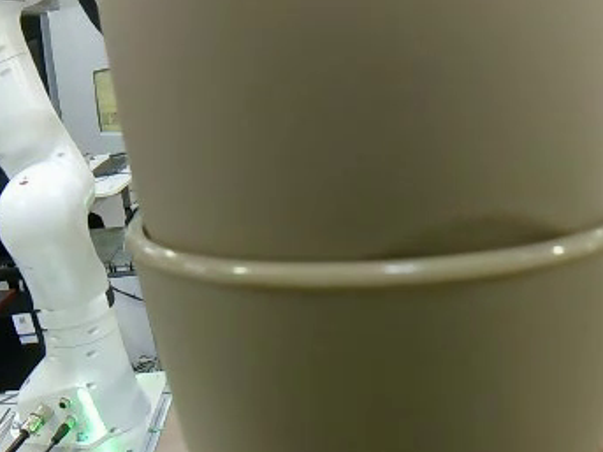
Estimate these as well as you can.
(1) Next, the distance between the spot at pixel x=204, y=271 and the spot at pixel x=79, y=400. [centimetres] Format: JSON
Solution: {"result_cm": 85.5}
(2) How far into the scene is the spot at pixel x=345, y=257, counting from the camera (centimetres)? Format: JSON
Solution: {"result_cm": 6.3}
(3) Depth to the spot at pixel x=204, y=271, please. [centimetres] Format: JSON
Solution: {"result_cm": 6.8}
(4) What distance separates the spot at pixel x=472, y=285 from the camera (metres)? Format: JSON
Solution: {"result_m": 0.061}
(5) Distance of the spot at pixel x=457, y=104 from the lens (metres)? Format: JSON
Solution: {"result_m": 0.058}
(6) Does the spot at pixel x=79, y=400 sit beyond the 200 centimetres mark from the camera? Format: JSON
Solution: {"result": false}
